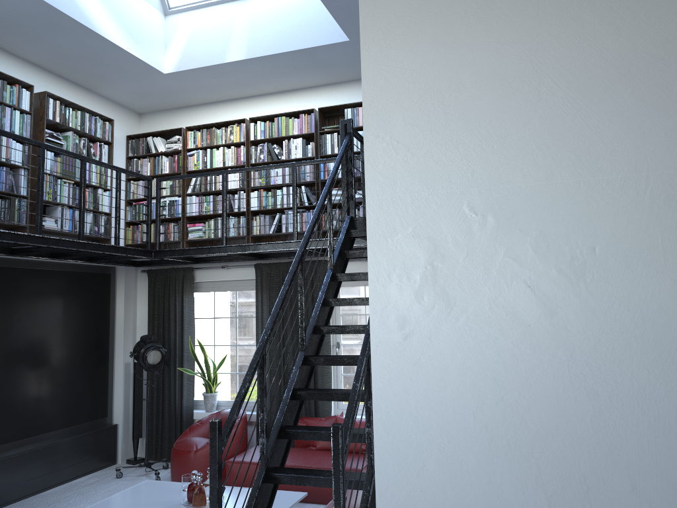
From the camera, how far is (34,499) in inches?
232

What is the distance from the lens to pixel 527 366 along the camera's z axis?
1738 millimetres

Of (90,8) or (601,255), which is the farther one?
(90,8)

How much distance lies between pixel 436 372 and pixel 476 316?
22 cm

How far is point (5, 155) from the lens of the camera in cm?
561

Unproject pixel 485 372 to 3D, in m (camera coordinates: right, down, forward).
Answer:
(0.45, 0.43, 1.78)

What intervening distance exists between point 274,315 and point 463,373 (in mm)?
1552

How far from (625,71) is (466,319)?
878mm

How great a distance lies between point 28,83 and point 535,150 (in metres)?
5.66

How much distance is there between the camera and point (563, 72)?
1.80 m

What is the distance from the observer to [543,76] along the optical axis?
1.82m

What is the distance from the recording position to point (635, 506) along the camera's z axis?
63.3 inches

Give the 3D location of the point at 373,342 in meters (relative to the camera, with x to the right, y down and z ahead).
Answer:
(0.11, 0.36, 1.90)

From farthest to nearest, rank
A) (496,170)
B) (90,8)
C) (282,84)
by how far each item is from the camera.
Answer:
(282,84) > (90,8) > (496,170)

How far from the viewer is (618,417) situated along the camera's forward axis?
164 centimetres

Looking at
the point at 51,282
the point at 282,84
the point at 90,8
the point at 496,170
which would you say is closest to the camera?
the point at 496,170

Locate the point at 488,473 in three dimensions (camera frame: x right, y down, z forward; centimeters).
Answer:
(44, 72, 174)

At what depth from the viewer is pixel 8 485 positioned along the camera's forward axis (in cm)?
575

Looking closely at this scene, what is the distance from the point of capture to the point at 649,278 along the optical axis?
1660 mm

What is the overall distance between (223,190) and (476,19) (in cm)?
480

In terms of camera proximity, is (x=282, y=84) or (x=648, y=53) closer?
(x=648, y=53)

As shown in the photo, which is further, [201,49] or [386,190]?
[201,49]

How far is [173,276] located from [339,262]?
150 inches
